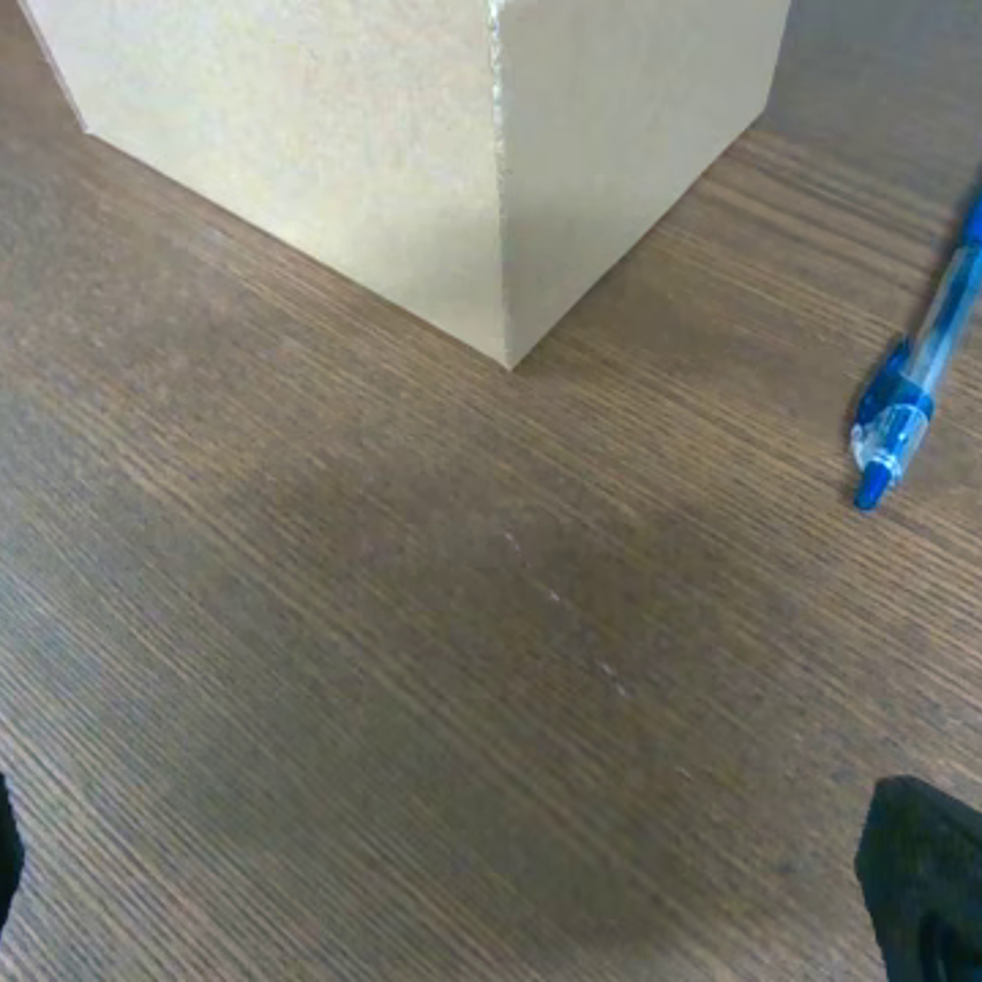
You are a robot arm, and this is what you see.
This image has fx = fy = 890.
Q: To tow the pen near (896, 407) toward the nearer side edge of the picture, do you pull it left?
A: No.
Q: Compared with the right side of the image, does the left side show less or more of the pen near (896, 407)?
A: Less.
